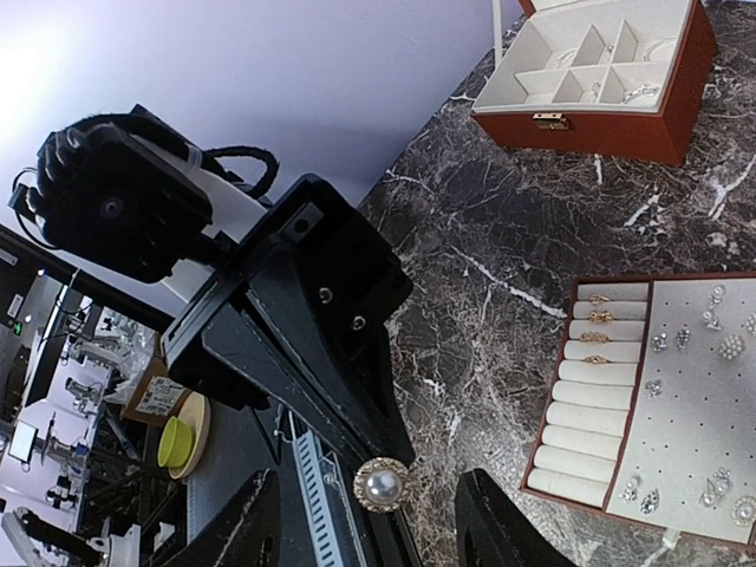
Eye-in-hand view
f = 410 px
fingertips → the box at (x=605, y=77):
39.0 centimeters
